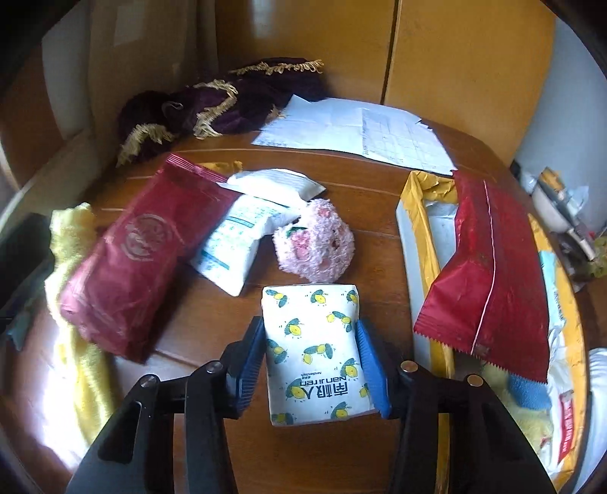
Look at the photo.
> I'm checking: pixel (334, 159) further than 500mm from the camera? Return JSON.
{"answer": false}
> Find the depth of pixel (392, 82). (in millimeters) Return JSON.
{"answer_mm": 386}
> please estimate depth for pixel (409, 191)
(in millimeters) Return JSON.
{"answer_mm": 165}
